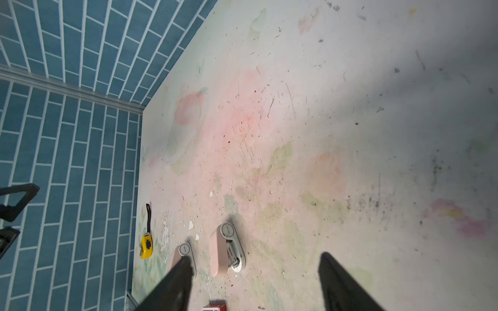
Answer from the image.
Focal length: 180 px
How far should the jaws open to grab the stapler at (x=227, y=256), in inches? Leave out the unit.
1.8
